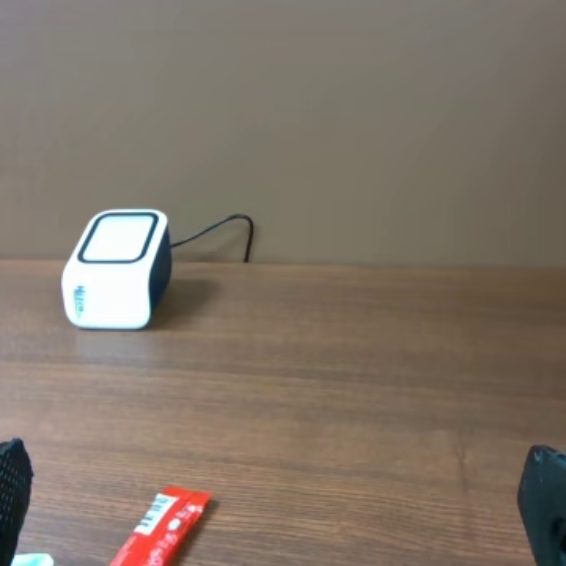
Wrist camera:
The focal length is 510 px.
Operator: To set a sponge in the same half of the image as the white barcode scanner, should the robot put it in the left or right half? Format: JSON
Robot: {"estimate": "left"}
Operator: Assuming the white barcode scanner and the red packet at pixel (173, 513) were identical in real size, which would cover more pixels, the white barcode scanner or the red packet at pixel (173, 513)? Format: JSON
Robot: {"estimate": "the red packet"}
Operator: Should the camera pan right to bring the white barcode scanner to the centre of the shot? Format: JSON
Robot: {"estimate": "no"}
Operator: If the camera faces along -z, as in OpenGL, which would have the larger z coordinate, the red packet at pixel (173, 513) or the white barcode scanner? Format: JSON
Robot: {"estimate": "the red packet"}
